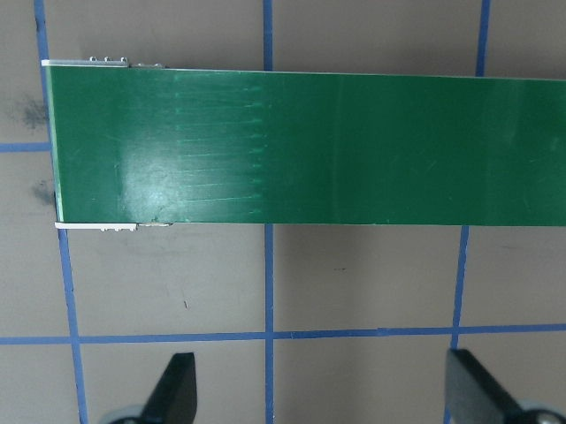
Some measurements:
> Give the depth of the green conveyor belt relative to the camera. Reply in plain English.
From the viewpoint of this photo, the green conveyor belt is 40.0 centimeters away.
